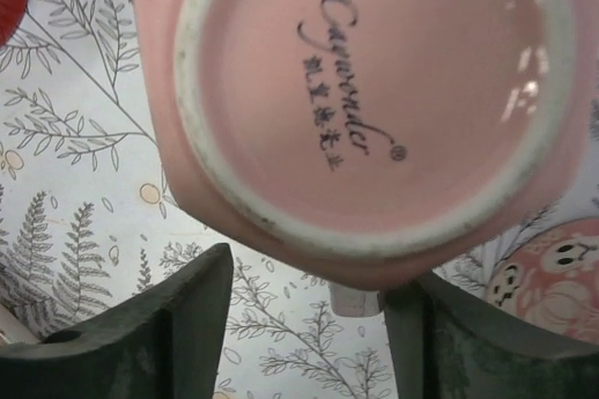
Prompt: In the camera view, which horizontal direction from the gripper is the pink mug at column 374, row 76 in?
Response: right

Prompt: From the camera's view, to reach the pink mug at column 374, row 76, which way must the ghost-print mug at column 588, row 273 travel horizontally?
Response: left

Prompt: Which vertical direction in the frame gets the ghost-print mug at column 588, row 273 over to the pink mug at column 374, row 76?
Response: up

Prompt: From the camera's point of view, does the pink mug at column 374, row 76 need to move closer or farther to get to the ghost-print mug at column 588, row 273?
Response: farther

